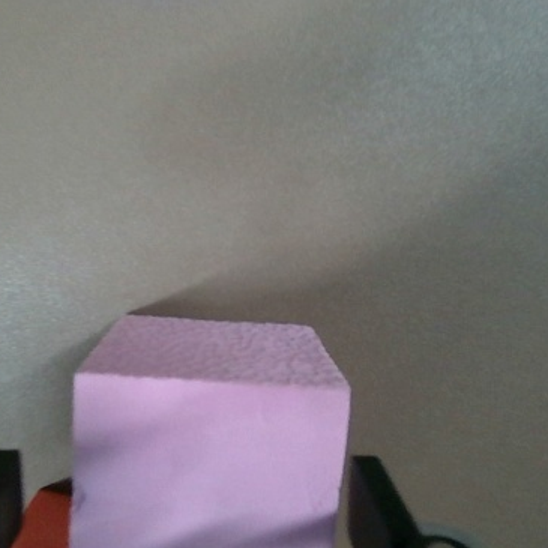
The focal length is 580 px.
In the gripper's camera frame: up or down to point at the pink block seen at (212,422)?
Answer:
To point straight at the pink block seen at (212,422), the robot's hand shifts in its camera picture up.
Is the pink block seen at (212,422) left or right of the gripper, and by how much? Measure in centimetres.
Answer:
The left-right offset of the pink block seen at (212,422) with respect to the end effector is 0.8 centimeters right.
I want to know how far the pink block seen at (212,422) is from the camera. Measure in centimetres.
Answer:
The distance from the camera to the pink block seen at (212,422) is 12.4 centimeters.
